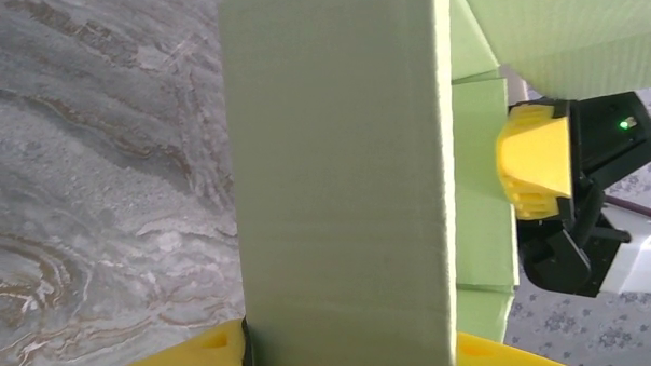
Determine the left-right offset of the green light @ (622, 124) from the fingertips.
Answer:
Right: 18.2 cm.
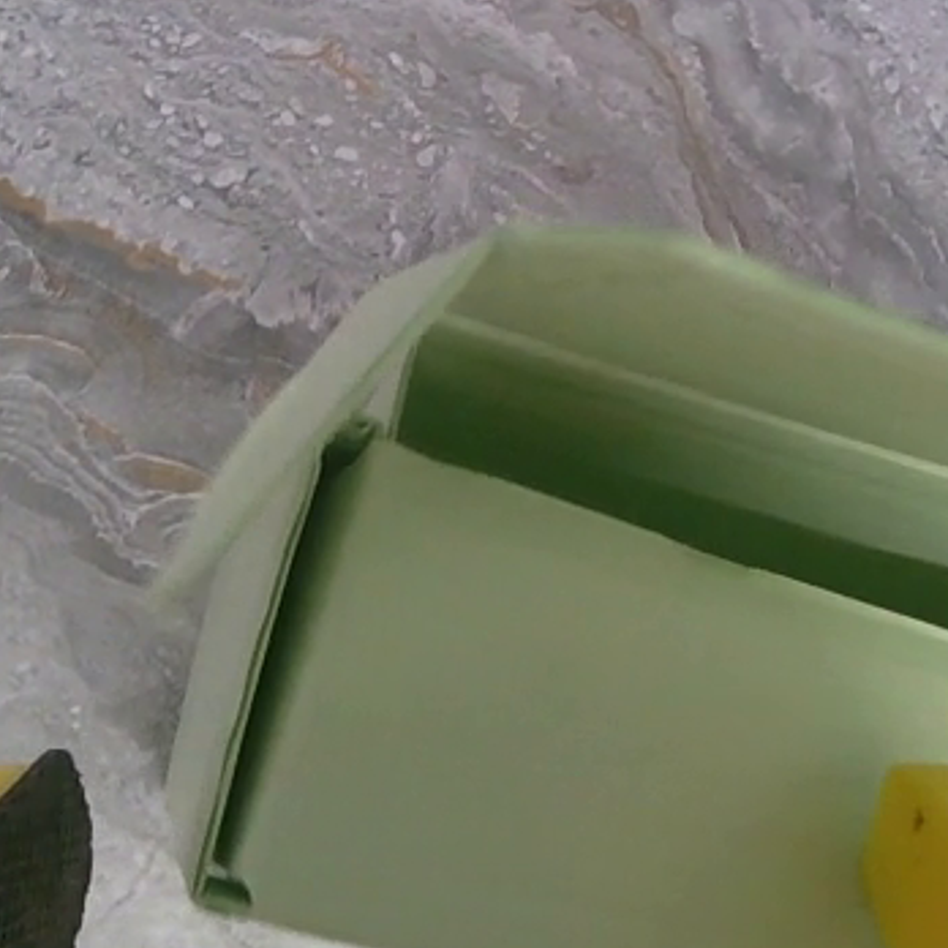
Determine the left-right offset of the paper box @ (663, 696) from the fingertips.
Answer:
Right: 1.6 cm.
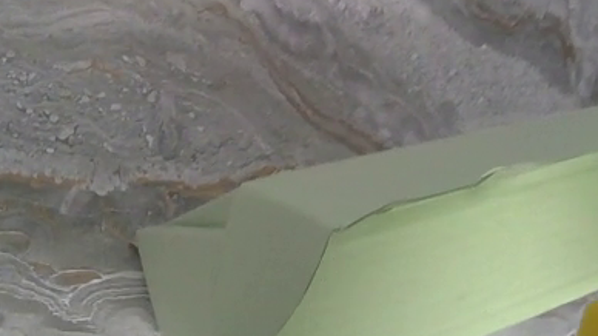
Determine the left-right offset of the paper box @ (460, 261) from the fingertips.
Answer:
Right: 4.9 cm.
